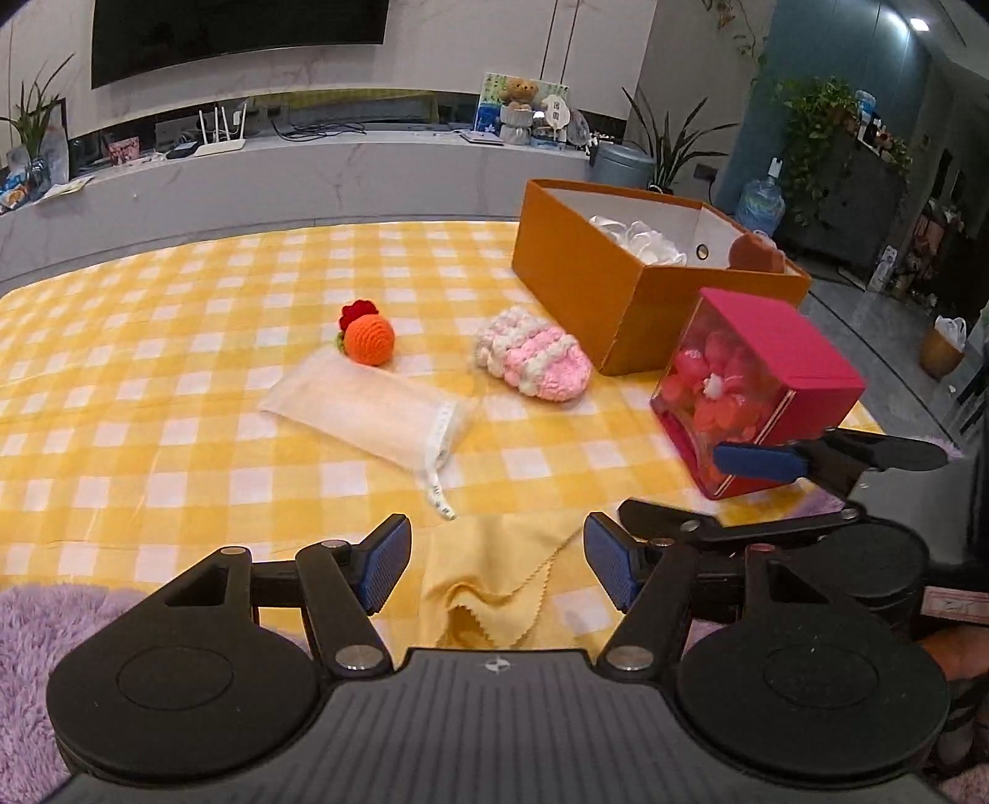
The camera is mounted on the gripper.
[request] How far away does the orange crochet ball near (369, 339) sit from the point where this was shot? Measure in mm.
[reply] It's roughly 344 millimetres from the lens.
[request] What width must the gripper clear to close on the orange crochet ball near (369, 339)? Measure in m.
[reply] I'd estimate 0.041 metres.
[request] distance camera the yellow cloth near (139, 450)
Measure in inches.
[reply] I'd estimate 10.2 inches.
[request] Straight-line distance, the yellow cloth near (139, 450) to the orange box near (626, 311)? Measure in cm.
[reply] 39.3 centimetres or so.
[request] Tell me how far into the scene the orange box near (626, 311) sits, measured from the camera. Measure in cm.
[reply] I'd estimate 35.7 centimetres.
